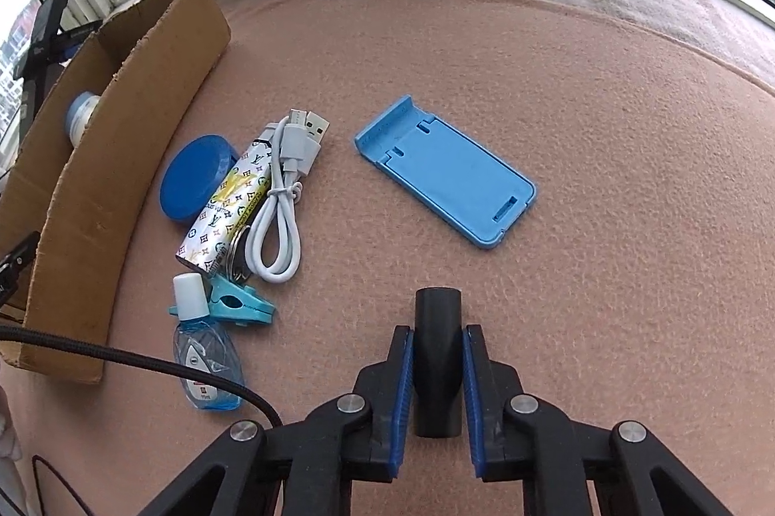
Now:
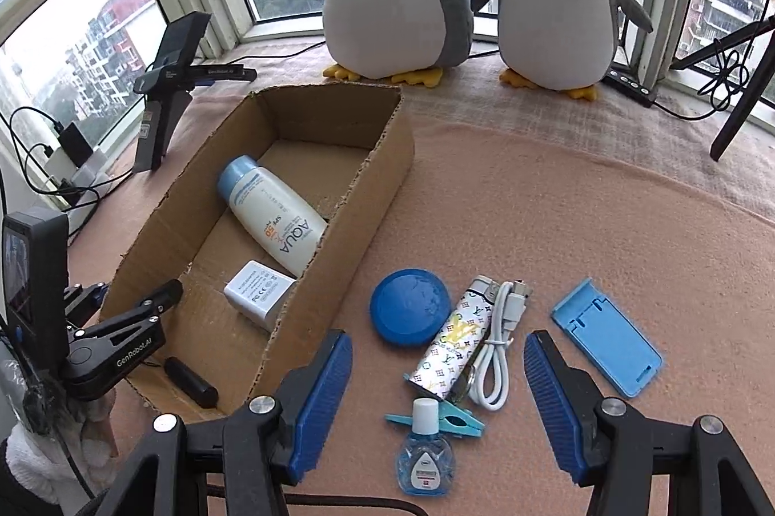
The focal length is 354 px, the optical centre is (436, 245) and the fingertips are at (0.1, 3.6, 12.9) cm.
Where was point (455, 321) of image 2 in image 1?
[230, 176]
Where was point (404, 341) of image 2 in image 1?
[185, 215]
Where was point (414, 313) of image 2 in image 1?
[197, 182]
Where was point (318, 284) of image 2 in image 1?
[99, 170]
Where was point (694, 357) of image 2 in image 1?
[594, 187]
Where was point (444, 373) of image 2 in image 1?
[208, 237]
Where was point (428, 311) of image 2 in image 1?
[211, 176]
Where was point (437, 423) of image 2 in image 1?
[204, 306]
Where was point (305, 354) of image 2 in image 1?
[99, 254]
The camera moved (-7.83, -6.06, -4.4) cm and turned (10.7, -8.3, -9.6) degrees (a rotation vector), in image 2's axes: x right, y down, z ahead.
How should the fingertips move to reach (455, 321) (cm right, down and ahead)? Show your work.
Same point in image 1: (230, 176)
Lens distortion: too large to triangulate
Depth ≈ 19.9 cm
Right of the camera = (x − centre x) × depth / focal length = (455 − 436) × 19.9 / 354 = 1.1 cm
Down from the camera = (y − centre y) × depth / focal length = (321 − 245) × 19.9 / 354 = 4.3 cm
Offset = (right, down, depth) − fingertips = (1.1, 4.3, 19.9) − (0.1, 3.6, 12.9) = (1.0, 0.7, 7.0) cm
Between the fingers? no
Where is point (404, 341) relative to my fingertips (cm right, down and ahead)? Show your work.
Same point in image 1: (185, 215)
Lens distortion: too large to triangulate
Depth ≈ 19.9 cm
Right of the camera ≈ -1.9 cm
Down from the camera ≈ 5.6 cm
Offset = (right, down, depth) − fingertips = (-1.9, 5.6, 19.9) − (0.1, 3.6, 12.9) = (-2.0, 2.0, 7.0) cm
Between the fingers? no
